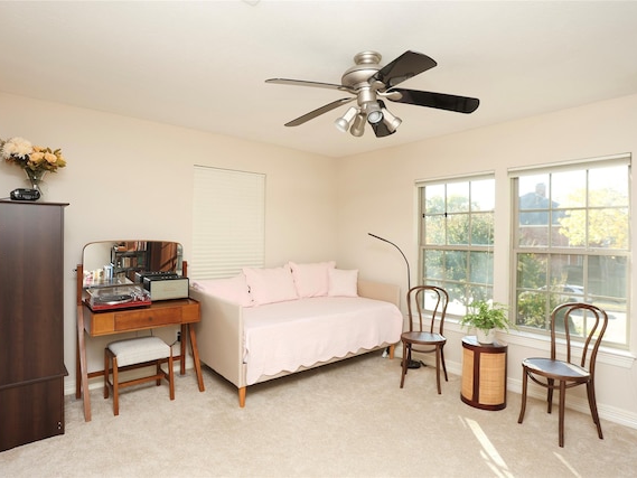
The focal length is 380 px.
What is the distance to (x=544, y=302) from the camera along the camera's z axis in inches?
137

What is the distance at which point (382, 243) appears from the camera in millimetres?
4694

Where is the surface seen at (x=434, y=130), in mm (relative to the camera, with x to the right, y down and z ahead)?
(1163, -1086, 3853)

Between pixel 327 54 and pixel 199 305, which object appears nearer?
pixel 327 54

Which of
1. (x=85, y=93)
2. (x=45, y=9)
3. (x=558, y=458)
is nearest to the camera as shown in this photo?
(x=45, y=9)

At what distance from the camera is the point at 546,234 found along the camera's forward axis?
3.45 meters

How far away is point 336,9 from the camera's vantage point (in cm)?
183

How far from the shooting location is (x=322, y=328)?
352cm

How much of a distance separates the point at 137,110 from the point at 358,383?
316 centimetres

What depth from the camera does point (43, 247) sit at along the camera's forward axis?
252 cm

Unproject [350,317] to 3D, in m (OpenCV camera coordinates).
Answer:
(0.32, 0.77, 3.77)

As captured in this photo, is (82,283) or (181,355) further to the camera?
(181,355)

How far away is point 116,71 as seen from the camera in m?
2.52

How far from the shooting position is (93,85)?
9.05 ft

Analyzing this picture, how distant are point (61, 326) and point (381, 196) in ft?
11.4

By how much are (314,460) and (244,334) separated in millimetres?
1091

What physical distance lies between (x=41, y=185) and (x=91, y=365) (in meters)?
1.59

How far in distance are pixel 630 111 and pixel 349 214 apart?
2.98 m

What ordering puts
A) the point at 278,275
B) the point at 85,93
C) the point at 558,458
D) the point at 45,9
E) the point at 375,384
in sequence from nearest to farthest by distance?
the point at 45,9
the point at 558,458
the point at 85,93
the point at 375,384
the point at 278,275

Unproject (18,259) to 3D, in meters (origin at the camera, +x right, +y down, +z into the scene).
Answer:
(-1.94, 0.13, 2.43)

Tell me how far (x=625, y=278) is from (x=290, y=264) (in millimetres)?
3091

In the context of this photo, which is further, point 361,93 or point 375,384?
point 375,384

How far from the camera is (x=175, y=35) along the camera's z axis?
2067 millimetres
